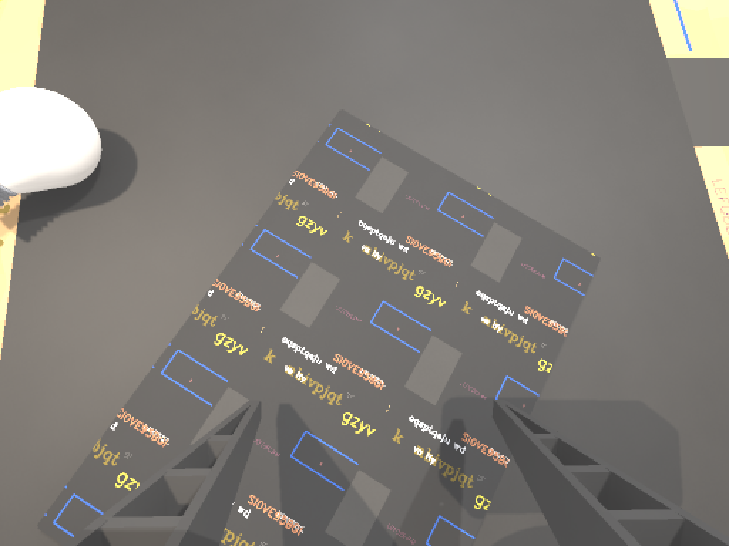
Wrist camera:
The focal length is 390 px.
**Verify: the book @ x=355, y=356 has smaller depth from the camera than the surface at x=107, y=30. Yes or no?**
Yes

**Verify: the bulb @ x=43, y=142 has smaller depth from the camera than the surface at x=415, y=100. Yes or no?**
Yes

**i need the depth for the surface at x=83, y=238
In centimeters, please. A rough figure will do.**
It's 16 cm away.

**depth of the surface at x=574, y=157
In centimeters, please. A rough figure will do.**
Looks like 19 cm.

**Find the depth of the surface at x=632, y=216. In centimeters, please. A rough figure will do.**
Depth: 19 cm.

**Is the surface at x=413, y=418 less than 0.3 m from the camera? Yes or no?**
Yes

